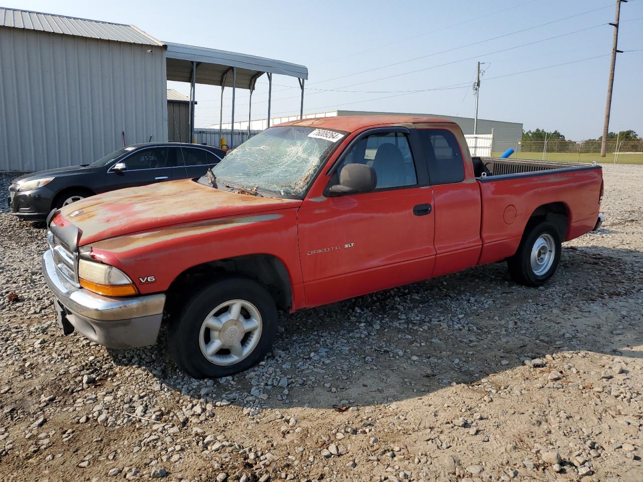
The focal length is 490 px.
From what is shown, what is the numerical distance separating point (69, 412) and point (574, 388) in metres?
3.48

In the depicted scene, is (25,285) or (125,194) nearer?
(125,194)

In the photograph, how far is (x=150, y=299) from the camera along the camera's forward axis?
3158mm

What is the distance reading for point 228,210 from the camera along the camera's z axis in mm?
3504

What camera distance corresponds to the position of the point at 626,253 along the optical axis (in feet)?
24.1

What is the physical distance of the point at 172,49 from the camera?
16.1 meters

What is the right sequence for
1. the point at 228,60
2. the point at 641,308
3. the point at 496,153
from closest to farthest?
1. the point at 641,308
2. the point at 228,60
3. the point at 496,153

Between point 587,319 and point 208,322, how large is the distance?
3694mm

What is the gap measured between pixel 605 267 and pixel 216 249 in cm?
560

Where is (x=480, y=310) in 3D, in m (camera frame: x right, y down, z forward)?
(1.64, 0.71, 5.07)

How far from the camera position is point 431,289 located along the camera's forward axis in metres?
5.63

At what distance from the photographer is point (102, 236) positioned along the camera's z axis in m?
3.23

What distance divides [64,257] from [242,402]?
1674 millimetres

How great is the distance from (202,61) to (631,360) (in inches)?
617

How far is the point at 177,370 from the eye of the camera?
3711 mm

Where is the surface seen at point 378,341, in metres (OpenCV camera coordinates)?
(0.50, 0.88, 4.30)

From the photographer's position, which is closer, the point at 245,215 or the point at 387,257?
the point at 245,215

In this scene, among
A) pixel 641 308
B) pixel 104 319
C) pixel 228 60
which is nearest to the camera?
pixel 104 319

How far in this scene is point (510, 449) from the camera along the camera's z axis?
113 inches

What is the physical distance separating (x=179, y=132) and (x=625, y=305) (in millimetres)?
21172

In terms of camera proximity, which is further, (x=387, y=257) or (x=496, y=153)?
(x=496, y=153)

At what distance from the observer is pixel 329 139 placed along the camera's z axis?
13.6 ft

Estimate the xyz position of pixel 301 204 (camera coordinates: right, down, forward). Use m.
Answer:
(-0.15, -0.28, 3.72)
